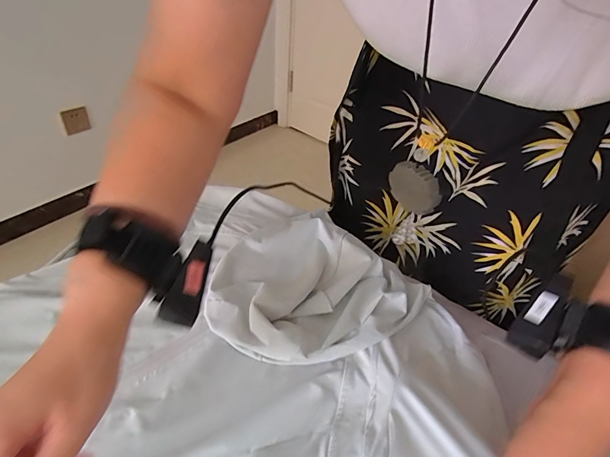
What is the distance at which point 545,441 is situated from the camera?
253mm

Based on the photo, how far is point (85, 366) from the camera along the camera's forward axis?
8.98 inches

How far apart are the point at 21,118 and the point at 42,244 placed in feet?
1.59

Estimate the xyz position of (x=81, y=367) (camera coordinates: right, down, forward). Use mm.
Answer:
(-134, 84, 227)

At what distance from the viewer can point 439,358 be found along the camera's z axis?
1.425ft

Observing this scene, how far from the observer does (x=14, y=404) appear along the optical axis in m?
0.21

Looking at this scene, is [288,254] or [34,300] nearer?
[34,300]

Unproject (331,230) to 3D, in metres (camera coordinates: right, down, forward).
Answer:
(0.038, 0.003, 0.543)

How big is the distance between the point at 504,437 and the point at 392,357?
4.68 inches

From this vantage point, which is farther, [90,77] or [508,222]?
[90,77]

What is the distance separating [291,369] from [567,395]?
0.24 m

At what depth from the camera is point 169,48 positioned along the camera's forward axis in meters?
0.28

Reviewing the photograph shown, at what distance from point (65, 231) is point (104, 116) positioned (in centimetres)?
47.2

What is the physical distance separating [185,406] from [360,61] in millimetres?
512

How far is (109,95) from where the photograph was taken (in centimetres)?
146.7

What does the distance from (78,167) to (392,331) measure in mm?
1451

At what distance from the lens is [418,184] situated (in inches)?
9.30

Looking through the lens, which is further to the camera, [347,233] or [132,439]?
[347,233]

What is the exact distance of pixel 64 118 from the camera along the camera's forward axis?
1320mm

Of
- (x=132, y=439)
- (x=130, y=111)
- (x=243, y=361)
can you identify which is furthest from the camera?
(x=243, y=361)

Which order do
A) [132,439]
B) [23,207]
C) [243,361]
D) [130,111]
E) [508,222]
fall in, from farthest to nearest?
[23,207] > [508,222] > [243,361] > [132,439] > [130,111]

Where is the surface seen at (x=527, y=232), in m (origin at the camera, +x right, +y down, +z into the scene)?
(0.286, 0.005, 0.485)

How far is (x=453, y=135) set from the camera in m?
0.49
